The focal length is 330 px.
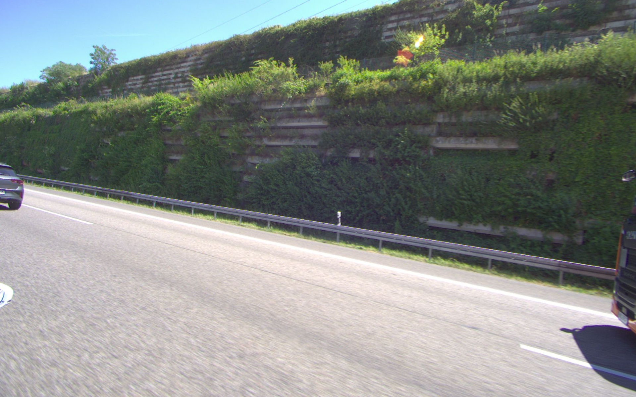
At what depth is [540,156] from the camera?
44.7 ft

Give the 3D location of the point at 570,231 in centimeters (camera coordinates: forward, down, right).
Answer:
(1249, 89, 959)

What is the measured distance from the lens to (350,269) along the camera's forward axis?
8.29m

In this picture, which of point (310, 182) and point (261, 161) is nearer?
point (310, 182)

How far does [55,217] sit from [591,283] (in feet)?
60.2

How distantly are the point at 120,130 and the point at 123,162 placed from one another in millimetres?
4755

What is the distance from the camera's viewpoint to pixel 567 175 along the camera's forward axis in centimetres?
1288

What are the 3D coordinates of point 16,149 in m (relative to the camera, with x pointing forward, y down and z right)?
(43.61, -7.43, -40.43)

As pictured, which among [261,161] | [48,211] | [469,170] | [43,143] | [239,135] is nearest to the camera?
[48,211]

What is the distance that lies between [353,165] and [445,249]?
7878 millimetres

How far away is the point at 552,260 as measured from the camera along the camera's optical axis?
480 inches

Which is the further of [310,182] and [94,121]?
[94,121]

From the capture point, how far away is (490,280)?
30.9 feet

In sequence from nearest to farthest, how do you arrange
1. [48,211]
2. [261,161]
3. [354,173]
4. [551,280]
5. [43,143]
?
[551,280] → [48,211] → [354,173] → [261,161] → [43,143]

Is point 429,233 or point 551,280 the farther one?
point 429,233

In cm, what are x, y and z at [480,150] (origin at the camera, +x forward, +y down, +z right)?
(1534, -256, 758)

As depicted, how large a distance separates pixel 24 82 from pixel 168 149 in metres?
60.9

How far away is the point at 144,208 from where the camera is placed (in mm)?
20034

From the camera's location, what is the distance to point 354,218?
16.9m

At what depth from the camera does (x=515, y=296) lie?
792 centimetres

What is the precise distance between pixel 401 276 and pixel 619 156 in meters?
10.5

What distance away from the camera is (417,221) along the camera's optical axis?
1546cm

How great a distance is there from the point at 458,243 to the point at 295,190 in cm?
895
